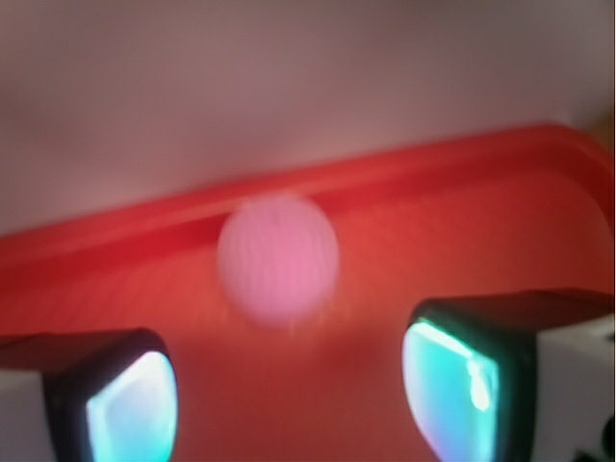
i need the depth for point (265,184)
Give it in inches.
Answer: 4.6
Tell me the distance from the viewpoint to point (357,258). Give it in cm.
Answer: 12.7
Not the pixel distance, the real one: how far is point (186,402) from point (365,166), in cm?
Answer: 10.8
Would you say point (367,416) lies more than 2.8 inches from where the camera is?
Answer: yes
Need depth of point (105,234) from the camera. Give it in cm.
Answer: 10.8
